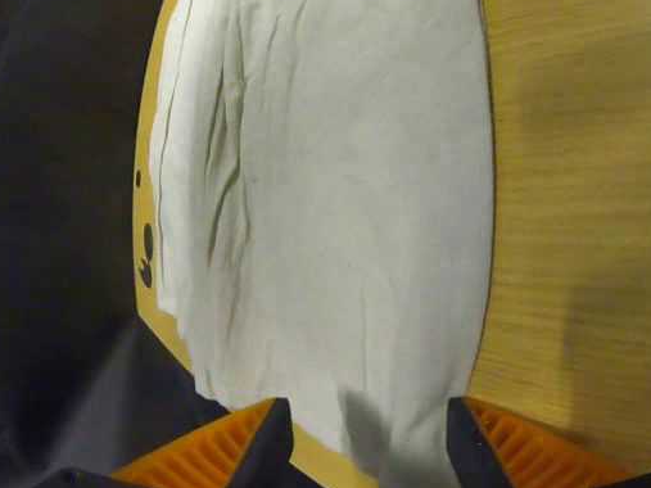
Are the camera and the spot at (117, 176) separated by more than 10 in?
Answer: yes
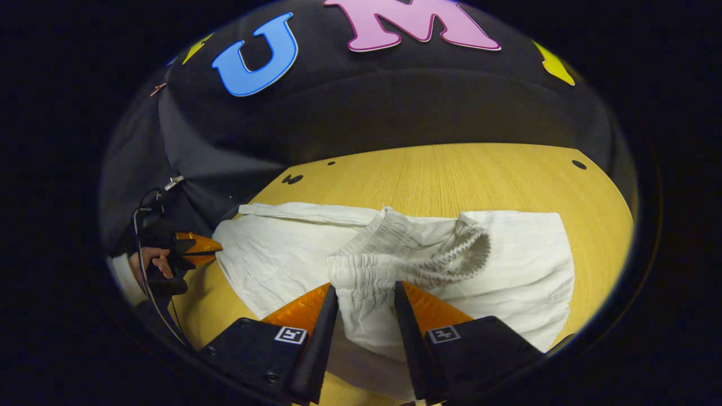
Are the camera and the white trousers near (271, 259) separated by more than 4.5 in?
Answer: yes
